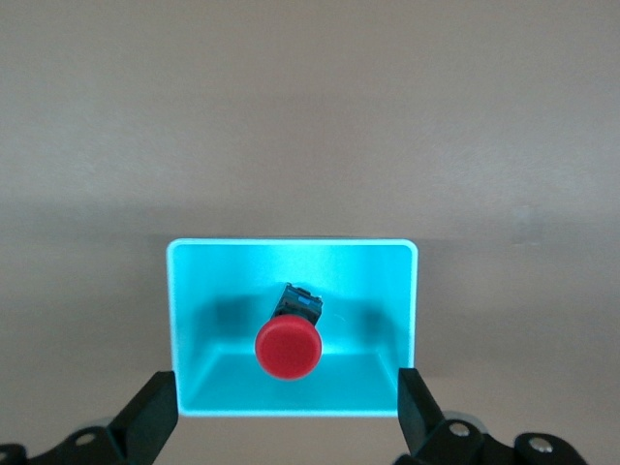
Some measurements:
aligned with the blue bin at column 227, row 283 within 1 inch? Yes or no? no
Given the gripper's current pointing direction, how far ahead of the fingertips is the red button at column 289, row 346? 4.7 centimetres
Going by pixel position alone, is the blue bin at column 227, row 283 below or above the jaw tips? above
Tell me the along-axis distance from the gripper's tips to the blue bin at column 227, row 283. 13.0 centimetres
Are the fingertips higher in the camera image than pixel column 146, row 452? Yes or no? yes
